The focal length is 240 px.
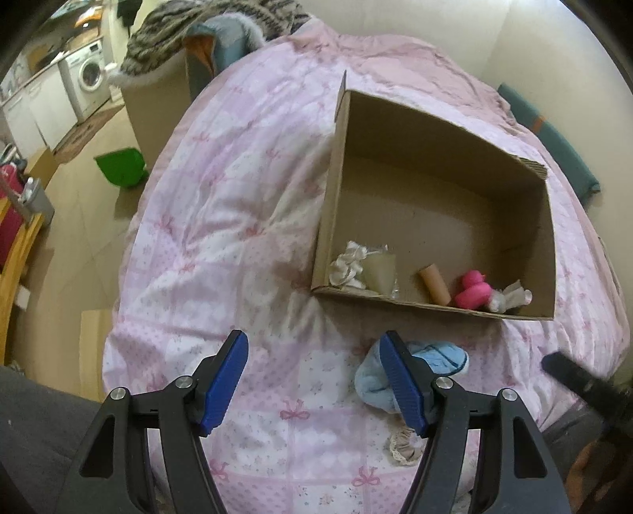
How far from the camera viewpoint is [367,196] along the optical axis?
275mm

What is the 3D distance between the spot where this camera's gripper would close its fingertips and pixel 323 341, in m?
0.095

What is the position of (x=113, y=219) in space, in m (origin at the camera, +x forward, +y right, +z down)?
(0.778, -0.870, -0.215)

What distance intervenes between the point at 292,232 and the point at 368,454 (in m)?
0.240

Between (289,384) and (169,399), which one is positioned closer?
(169,399)

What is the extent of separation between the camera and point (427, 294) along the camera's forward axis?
261 millimetres

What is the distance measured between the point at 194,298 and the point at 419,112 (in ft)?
0.930

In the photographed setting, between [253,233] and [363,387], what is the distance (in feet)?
0.644

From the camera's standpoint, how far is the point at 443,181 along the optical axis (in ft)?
0.939

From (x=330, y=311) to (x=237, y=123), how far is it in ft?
0.974

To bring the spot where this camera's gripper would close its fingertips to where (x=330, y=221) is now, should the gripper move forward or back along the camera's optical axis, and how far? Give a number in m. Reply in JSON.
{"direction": "forward", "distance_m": 0.035}

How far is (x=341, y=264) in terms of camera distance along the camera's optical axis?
0.206 meters

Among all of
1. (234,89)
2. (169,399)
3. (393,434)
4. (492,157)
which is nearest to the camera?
(169,399)

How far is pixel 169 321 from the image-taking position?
20.1 centimetres

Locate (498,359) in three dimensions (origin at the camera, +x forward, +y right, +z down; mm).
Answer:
(225, 232, 113)

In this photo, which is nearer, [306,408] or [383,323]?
[306,408]

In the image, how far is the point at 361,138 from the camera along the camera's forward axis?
243mm

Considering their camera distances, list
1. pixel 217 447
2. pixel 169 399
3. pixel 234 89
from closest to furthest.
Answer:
pixel 169 399, pixel 217 447, pixel 234 89

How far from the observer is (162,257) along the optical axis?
241 mm

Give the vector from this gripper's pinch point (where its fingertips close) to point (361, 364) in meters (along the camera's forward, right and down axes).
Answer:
(0.071, 0.042, 0.050)

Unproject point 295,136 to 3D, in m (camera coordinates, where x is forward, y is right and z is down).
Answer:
(0.345, -0.028, -0.209)

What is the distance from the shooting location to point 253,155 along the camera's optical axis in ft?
0.997

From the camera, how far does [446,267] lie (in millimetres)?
269

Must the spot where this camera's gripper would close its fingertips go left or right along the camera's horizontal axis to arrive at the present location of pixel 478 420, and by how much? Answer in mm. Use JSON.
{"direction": "right", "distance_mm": 58}

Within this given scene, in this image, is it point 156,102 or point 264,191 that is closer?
point 264,191

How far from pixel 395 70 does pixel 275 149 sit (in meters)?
0.961
